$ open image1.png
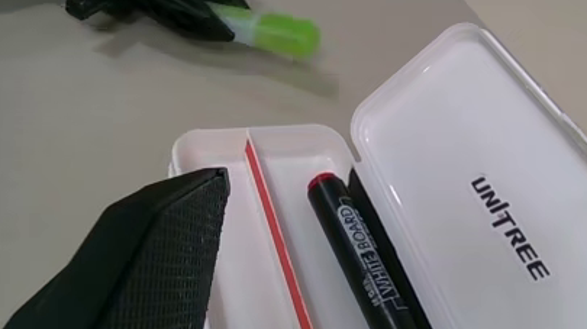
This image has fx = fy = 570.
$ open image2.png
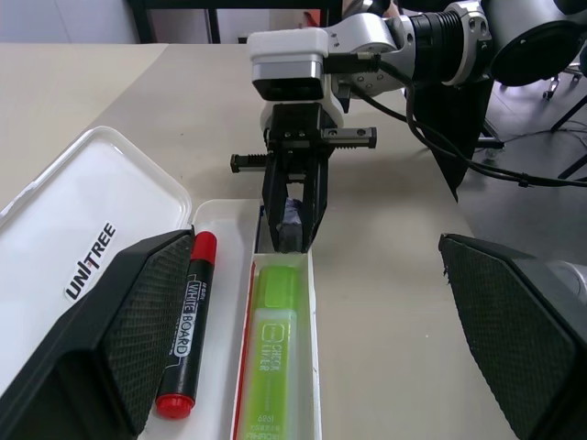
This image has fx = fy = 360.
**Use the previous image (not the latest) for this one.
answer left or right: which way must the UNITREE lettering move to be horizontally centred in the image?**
Left.

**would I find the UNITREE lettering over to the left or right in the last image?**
Left.

